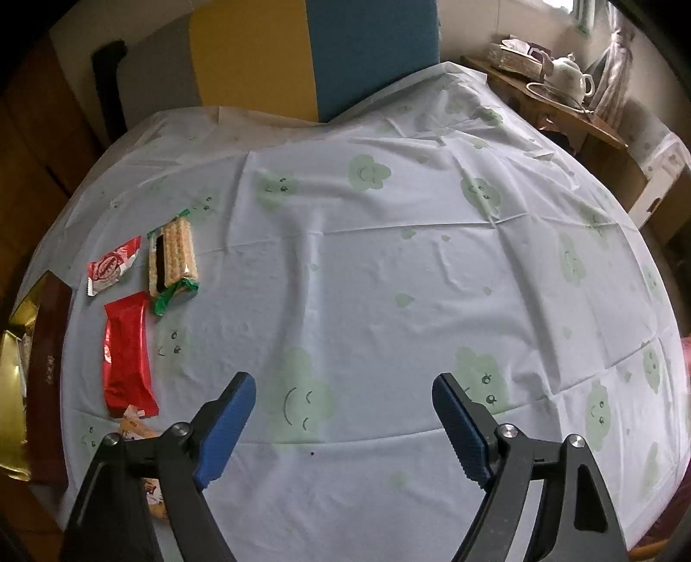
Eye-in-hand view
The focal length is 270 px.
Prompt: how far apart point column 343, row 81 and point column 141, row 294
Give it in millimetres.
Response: 751 mm

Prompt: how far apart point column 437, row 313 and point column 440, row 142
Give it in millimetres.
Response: 241 mm

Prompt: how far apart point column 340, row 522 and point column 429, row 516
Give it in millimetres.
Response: 56 mm

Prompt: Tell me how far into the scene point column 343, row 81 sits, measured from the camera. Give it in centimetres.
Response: 56.7 cm

